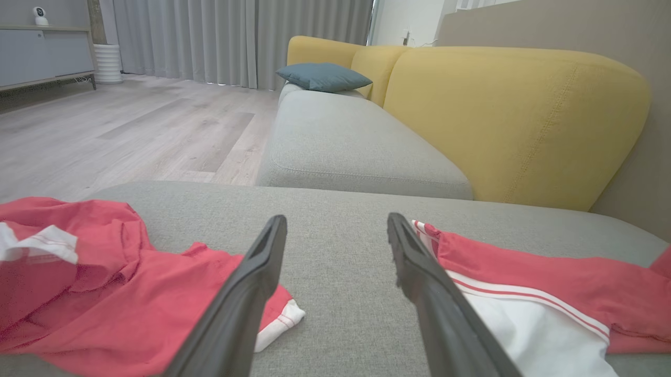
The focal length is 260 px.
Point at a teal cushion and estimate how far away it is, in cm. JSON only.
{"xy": [329, 77], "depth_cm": 156.5}
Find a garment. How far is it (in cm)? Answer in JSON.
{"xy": [106, 297], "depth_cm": 17.5}
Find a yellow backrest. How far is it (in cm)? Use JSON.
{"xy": [532, 114], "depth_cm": 57.1}
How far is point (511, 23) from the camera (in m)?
1.03
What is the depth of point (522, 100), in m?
0.59
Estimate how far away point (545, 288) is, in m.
0.24
